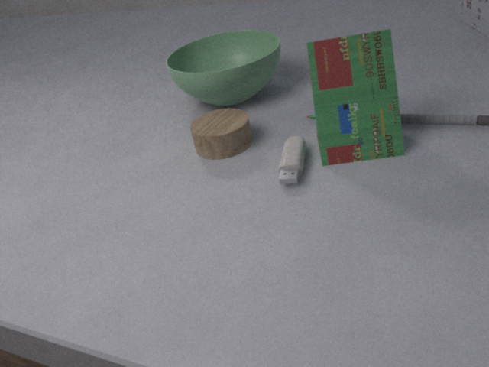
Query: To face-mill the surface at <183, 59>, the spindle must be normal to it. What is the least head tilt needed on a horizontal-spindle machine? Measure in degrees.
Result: Approx. 13°
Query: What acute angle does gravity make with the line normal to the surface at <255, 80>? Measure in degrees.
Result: Approx. 64°
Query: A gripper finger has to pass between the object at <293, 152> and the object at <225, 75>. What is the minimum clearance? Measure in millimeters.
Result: Approx. 77 mm
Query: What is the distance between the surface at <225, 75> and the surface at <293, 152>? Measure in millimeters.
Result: Approx. 105 mm
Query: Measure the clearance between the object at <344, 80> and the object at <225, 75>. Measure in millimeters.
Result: Approx. 76 mm
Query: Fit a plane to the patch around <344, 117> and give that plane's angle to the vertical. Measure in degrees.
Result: Approx. 28°
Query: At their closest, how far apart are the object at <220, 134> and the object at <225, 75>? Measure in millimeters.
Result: Approx. 23 mm
